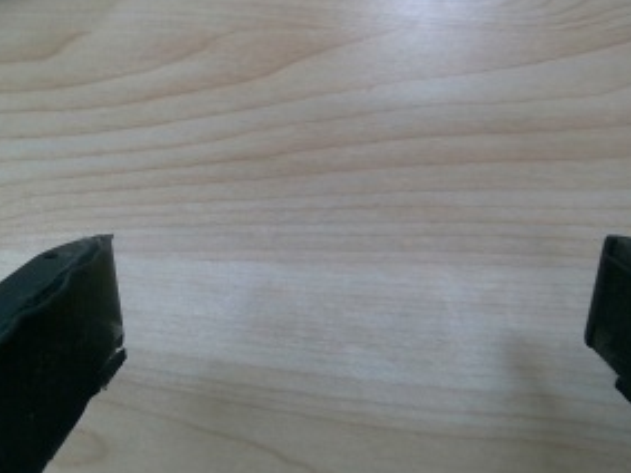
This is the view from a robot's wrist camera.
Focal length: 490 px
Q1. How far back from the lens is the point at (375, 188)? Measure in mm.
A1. Its depth is about 137 millimeters.

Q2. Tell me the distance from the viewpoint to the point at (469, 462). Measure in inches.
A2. 4.2 inches.

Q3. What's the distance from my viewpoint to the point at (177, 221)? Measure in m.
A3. That's 0.137 meters.

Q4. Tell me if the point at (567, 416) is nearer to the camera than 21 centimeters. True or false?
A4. True

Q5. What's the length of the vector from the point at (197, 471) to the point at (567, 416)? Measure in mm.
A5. Straight line: 84 millimeters.

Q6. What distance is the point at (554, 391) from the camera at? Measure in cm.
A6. 11.1 centimeters.

